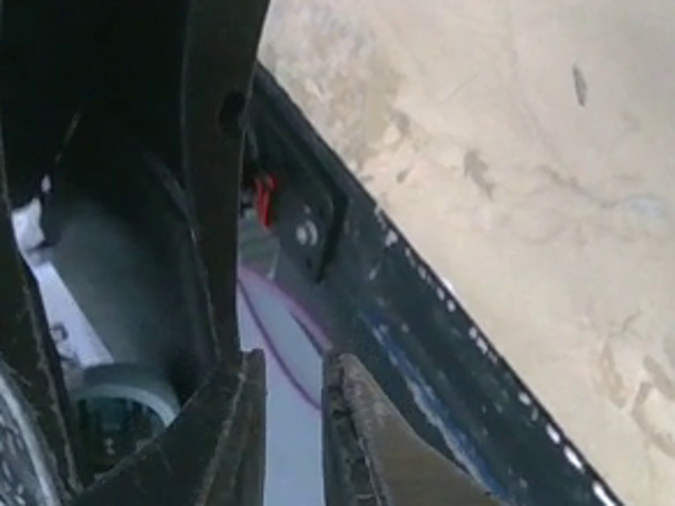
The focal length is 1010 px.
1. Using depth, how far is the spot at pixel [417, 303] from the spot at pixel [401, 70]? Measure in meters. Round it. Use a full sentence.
The 3D distance between the spot at pixel [417, 303] and the spot at pixel [401, 70] comes to 0.12 meters.
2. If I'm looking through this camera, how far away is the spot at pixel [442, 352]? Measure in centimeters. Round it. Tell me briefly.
The depth of the spot at pixel [442, 352] is 50 centimeters.
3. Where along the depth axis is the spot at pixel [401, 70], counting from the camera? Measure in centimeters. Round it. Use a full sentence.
From the viewpoint of this photo, the spot at pixel [401, 70] is 47 centimeters away.
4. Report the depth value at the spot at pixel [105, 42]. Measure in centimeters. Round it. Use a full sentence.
The estimated depth of the spot at pixel [105, 42] from the camera is 17 centimeters.
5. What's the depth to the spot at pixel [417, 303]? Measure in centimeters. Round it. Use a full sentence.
From where the picture was taken, the spot at pixel [417, 303] is about 51 centimeters away.
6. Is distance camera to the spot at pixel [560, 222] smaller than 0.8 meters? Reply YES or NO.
YES
